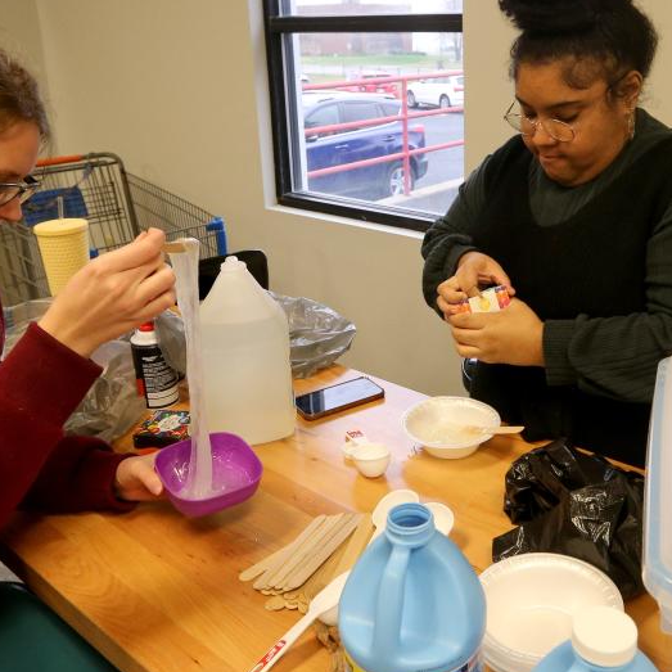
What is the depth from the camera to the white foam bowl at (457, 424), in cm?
125.4
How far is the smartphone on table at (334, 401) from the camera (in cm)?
139.4
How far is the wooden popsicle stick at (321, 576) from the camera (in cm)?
91.0
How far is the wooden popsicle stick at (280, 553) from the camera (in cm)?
95.1
